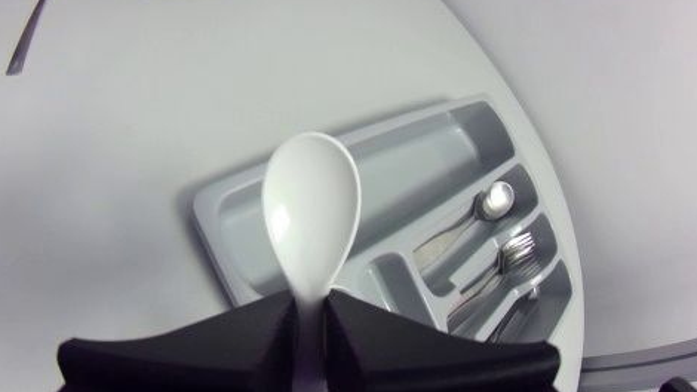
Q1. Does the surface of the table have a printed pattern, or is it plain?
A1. The surface of the table is plain, with no printed pattern.

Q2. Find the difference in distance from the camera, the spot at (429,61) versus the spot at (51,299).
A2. 0.299 m farther.

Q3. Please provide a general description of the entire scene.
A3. A dark gripper holds a white utensil above a pale table with a curved edge. Beneath it lies a grey tray divided into compartments, some of which contain metallic cutlery. Part of another slender object is visible at the upper left corner of the view.

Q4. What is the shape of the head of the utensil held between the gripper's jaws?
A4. The head of the held utensil is a rounded oval that narrows towards the handle.

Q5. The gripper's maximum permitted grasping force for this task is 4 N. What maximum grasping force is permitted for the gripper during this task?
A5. The maximum permitted grasping force is 4 N.

